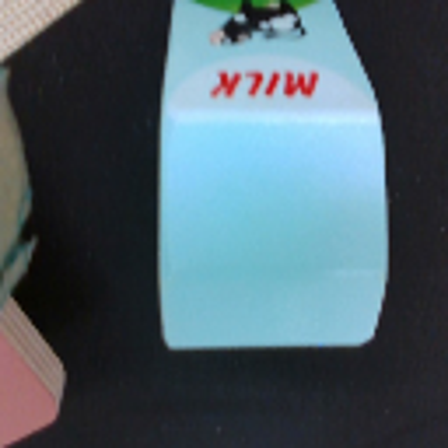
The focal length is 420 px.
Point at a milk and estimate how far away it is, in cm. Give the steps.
Pixel: (271, 194)
Endpoints: (159, 175), (383, 175)
Apparent size = 383 - 159 = 224 px
Actual size ≈ 4.4 cm
Depth = focal length * actual size / apparent size = 420 * 4.4 / 224 = 8.3 cm
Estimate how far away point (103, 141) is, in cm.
15.6
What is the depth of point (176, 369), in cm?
20.5
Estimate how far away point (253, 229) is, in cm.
8.5
